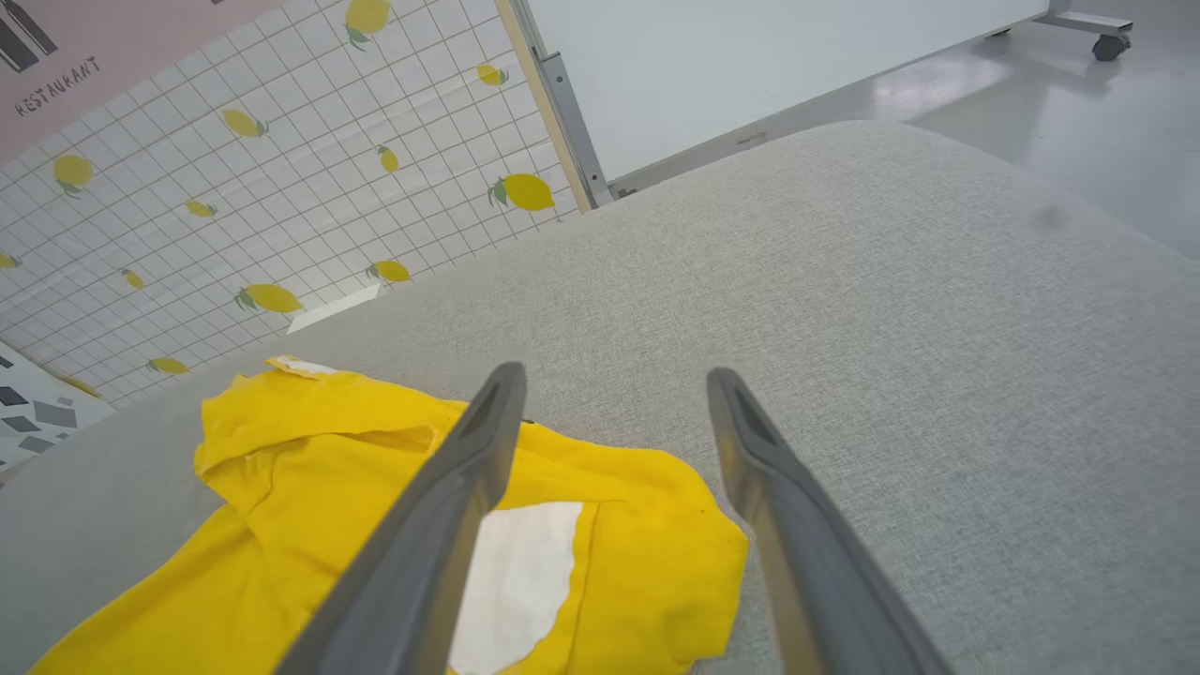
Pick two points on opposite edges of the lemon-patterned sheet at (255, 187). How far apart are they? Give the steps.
True span ≈ 47.3 cm
Opposite edges: (198, 50), (305, 307)
Apparent span = √((305 - 198)² + (307 - 50)²) = 278 px
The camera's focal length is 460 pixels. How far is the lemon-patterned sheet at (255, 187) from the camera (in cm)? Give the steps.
Distance from the camera = focal length · true span / apparent span = 460 · 47.3 / 278 = 78.3 cm
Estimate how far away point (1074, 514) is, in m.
0.17
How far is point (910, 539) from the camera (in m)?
0.18
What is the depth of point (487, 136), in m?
0.82
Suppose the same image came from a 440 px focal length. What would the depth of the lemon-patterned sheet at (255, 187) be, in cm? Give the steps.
Distance from the camera = focal length · true span / apparent span = 440 · 47.3 / 278 = 74.9 cm
